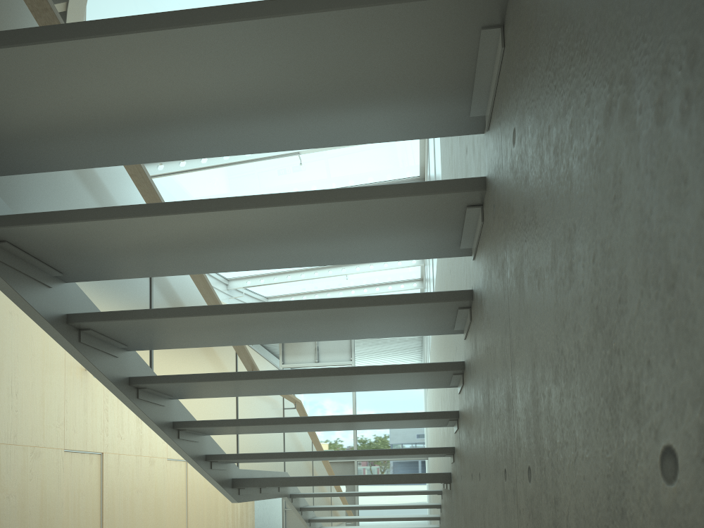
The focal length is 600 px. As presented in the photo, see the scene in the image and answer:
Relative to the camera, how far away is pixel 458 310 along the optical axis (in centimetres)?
224

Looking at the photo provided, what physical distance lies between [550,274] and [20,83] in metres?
1.31

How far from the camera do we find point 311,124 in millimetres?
1740

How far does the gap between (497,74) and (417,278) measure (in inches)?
526

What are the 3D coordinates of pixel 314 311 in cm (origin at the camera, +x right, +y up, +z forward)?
(-14, -17, 222)

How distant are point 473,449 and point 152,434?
8755mm

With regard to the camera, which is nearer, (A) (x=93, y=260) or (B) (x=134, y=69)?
(B) (x=134, y=69)

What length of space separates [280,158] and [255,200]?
736cm

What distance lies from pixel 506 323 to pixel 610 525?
2.56 ft

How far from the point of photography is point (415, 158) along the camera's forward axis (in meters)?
9.45

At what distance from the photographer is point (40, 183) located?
7.68 ft

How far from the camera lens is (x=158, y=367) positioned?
3082mm

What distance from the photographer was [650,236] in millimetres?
539

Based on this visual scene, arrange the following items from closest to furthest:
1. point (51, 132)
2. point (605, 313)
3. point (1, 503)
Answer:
point (605, 313), point (51, 132), point (1, 503)

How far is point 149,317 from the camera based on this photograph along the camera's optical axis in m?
2.27

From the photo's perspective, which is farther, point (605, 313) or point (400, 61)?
point (400, 61)

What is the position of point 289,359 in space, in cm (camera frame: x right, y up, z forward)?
(-171, -254, 1637)

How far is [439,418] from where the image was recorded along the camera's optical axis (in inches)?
116

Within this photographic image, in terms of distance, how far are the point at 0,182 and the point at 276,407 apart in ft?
12.3

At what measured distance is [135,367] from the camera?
2.78 meters

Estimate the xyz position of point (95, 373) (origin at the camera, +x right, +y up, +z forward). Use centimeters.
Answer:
(-107, -44, 248)

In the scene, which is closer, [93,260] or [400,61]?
[400,61]

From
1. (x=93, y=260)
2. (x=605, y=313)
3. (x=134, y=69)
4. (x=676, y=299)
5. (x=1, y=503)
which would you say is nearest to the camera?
(x=676, y=299)
